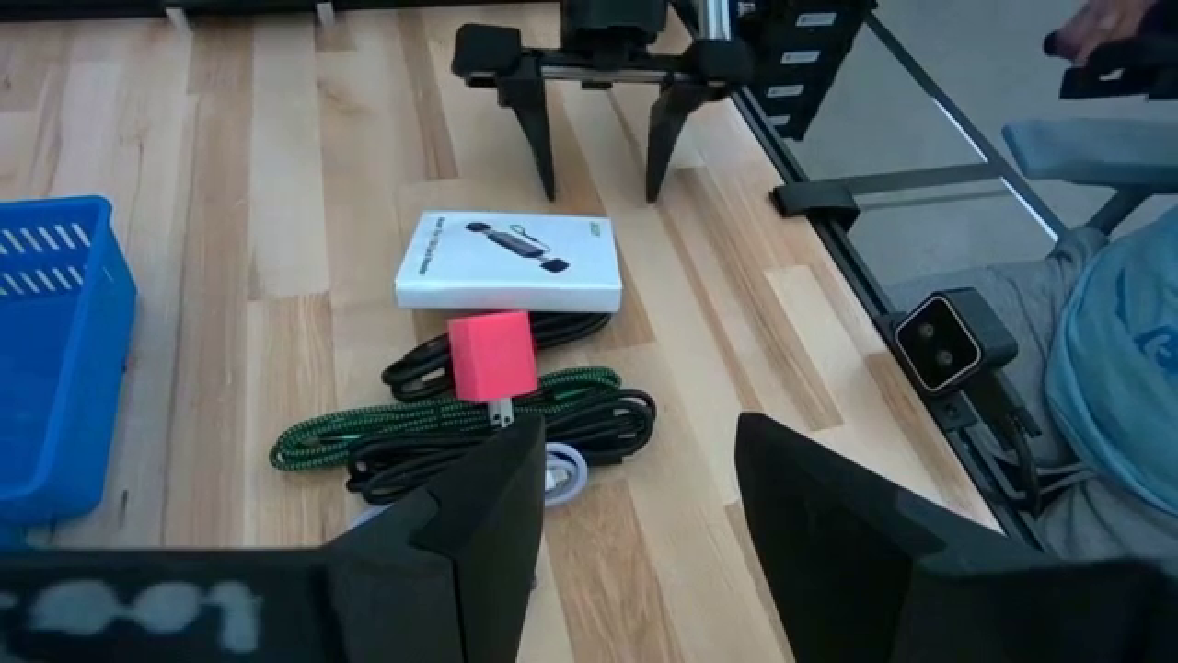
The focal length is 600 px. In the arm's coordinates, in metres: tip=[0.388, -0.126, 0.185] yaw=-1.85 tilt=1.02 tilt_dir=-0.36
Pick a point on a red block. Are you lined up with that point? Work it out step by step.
Red block: at (492, 350)
Spot straight below the gripper: (565, 647)
Gap right in the picture ≈ -0.041 m
Gap up in the picture ≈ 0.111 m
Picture right, in the arm's axes = (cos(yaw), sin(yaw)) = (cos(-1.85), sin(-1.85)) = (-0.276, -0.961)
Picture up, in the arm's axes = (-sin(yaw), cos(yaw)) = (0.961, -0.276)
Move = gap right × picture right + gap up × picture up = -0.041 × (-0.276, -0.961) + 0.111 × (0.961, -0.276) = (0.118, 0.009) m
Target = tip + move = (0.388, -0.126) + (0.118, 0.009) = (0.506, -0.117) m
Distance to move = √(0.118² + 0.009²) = 0.118 m
Lined up (within 0.02 m)? 0.118 ≥ 0.02, so no
